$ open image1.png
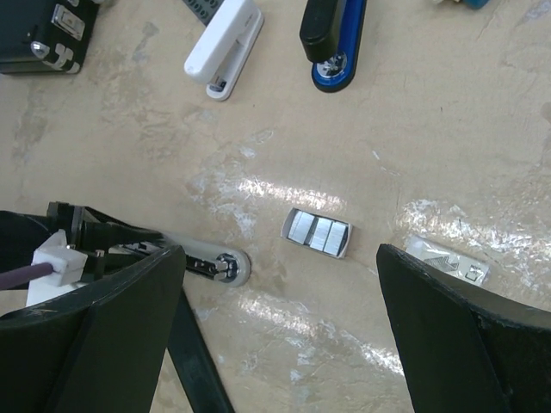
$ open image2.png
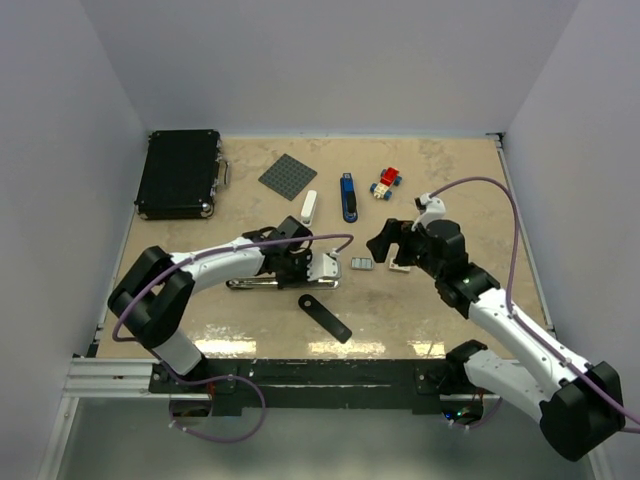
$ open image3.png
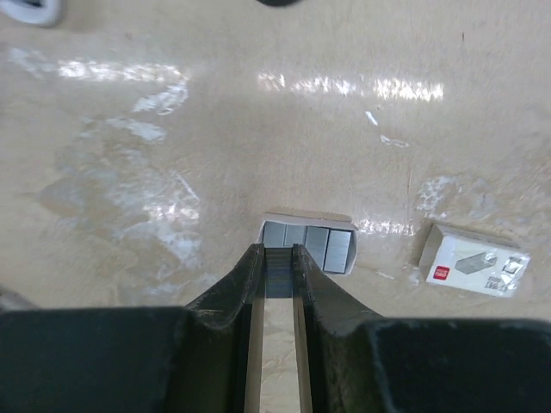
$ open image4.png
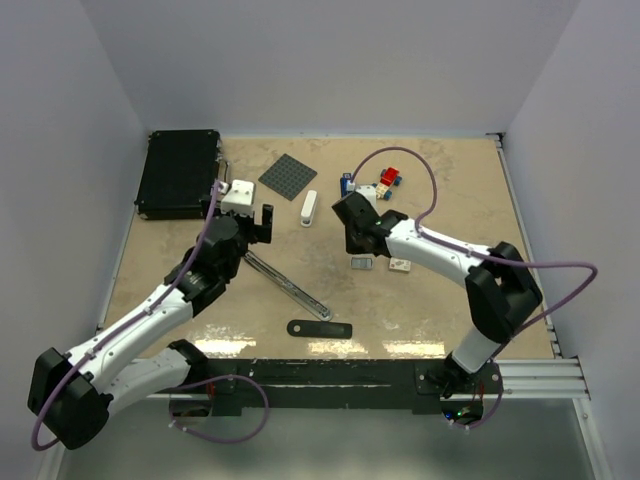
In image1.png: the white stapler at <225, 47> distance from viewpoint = 331 millimeters
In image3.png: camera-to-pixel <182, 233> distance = 210 millimeters
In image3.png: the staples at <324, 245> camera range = 199 millimeters
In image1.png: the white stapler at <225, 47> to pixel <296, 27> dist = 76 millimeters
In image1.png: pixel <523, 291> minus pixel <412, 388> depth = 120 millimeters
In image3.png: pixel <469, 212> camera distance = 206 millimeters
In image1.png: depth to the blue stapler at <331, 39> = 265 millimeters
